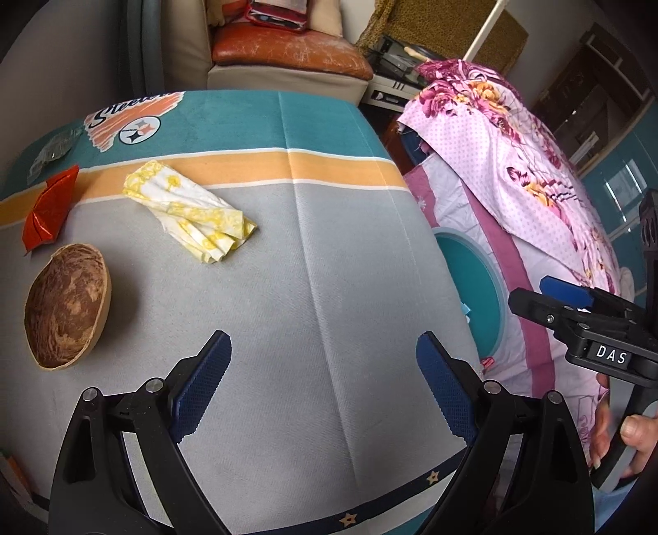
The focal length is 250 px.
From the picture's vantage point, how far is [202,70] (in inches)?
23.64

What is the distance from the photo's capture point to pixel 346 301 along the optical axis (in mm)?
211

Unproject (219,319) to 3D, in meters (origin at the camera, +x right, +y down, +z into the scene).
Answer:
(-0.076, 0.039, 0.175)

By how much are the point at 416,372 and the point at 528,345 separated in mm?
386

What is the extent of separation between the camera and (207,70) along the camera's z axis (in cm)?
60.9

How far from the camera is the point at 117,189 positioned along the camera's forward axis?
18.6cm

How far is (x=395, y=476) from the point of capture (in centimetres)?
15.4

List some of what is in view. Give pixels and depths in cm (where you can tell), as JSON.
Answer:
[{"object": "clear plastic wrapper", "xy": [54, 150]}, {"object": "cloth-covered table", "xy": [329, 268], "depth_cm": 21.9}, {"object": "crumpled yellow-white napkin", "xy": [193, 210], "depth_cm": 17.7}, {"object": "red foil wrapper", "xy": [47, 210]}]

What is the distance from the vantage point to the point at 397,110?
4.016 ft

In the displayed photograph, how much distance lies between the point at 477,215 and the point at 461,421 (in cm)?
55.3

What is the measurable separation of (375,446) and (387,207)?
242 mm

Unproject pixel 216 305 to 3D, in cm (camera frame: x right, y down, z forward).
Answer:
(-8.0, 2.9, 17.8)

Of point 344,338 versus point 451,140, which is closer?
point 344,338

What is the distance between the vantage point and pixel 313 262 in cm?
21.7

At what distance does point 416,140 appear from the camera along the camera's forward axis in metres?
0.633

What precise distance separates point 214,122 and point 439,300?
33.7 centimetres

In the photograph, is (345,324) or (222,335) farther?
(345,324)

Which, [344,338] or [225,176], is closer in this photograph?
[344,338]
